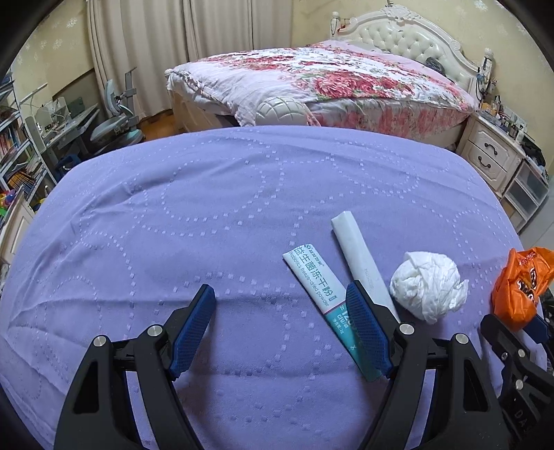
Tell me if the purple bedspread at 243,194 is nearer to the camera than 10 cm.
Answer:
nope
Please give distance of the surface at 208,117 from the purple bedspread at 243,194. Report lengths in centimeters.
Answer:
A straight line from the surface at 208,117 to the purple bedspread at 243,194 would be 52.4 cm long.
In this picture, how far from the camera is the surface at 216,75 in centimeters?
Answer:
Seen from the camera, the surface at 216,75 lies at a depth of 48.5 cm.
From where this photo was taken, how far away is the surface at 208,117 in centimeters?
Answer:
Looking through the camera, the surface at 208,117 is about 54.7 cm away.
